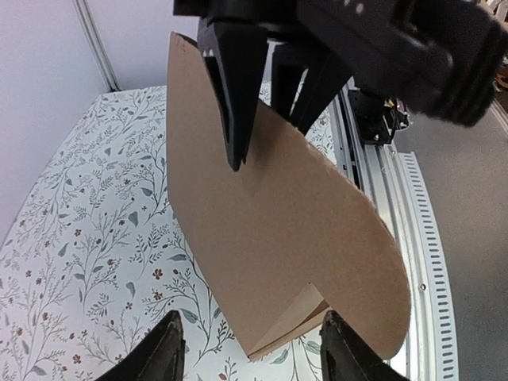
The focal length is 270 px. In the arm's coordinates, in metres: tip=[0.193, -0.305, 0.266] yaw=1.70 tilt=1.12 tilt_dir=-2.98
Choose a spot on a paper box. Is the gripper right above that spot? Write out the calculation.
Paper box: at (290, 244)
Spot straight below the gripper: (266, 358)
Error right in the image ≈ 0.019 m
Error up in the image ≈ 0.050 m
Image right, in the arm's axes = (cos(yaw), sin(yaw)) = (cos(1.70), sin(1.70)) = (-0.129, 0.992)
Image up, in the arm's axes = (-sin(yaw), cos(yaw)) = (-0.992, -0.129)
Move = error right × image right + error up × image up = 0.019 × (-0.129, 0.992) + 0.050 × (-0.992, -0.129) = (-0.052, 0.012) m
New position = tip + move = (0.193, -0.305) + (-0.052, 0.012) = (0.141, -0.293) m
Length of the move = √((-0.052)² + 0.012²) = 0.053 m
Lined up (within 0.02 m)? 0.053 ≥ 0.02, so no
